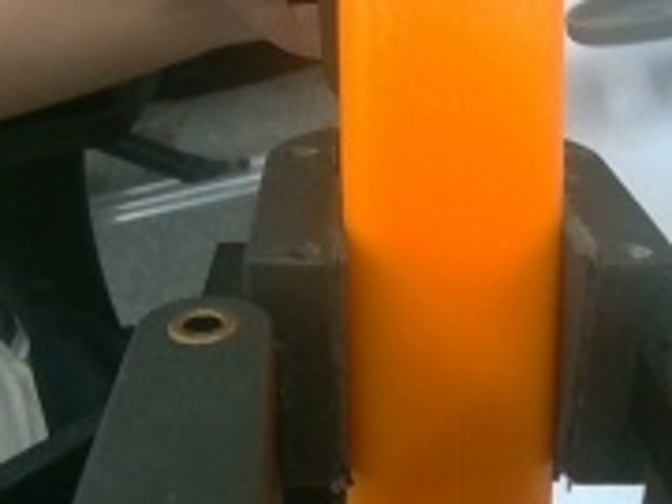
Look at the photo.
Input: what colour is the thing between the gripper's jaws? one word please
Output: orange
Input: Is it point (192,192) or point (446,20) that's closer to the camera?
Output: point (446,20)
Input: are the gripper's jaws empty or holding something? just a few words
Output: holding something
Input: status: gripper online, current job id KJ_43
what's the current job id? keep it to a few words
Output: it's KJ_43
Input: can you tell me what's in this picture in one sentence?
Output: a close-up of a dark gripper with a smooth, bright orange object between its jaws, and a blurry grey background with part of someone's arm at the top left.
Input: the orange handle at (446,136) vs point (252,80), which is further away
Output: point (252,80)
